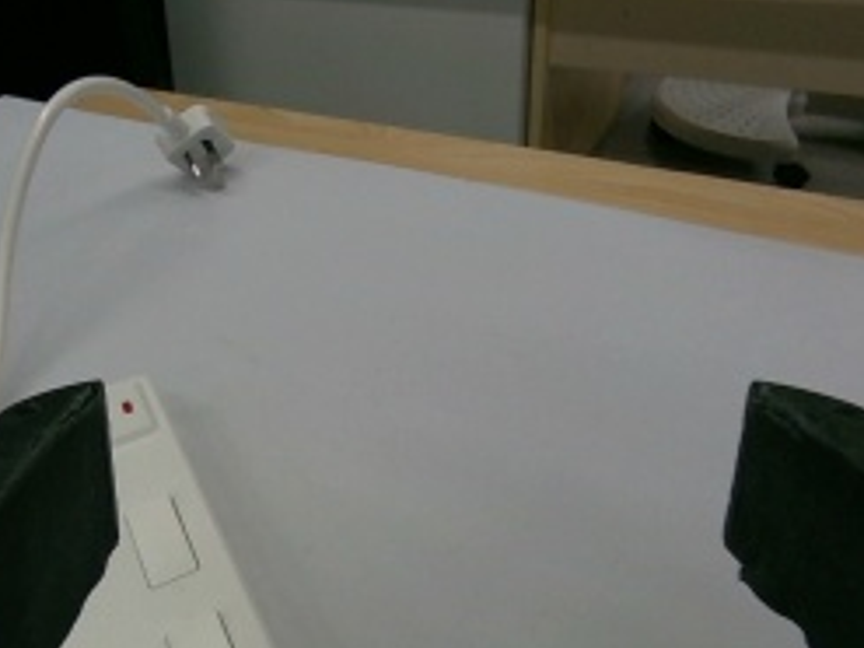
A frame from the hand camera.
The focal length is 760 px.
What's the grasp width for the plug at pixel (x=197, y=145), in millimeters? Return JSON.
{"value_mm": 38}

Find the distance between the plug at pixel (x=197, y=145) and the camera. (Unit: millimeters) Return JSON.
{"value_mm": 416}

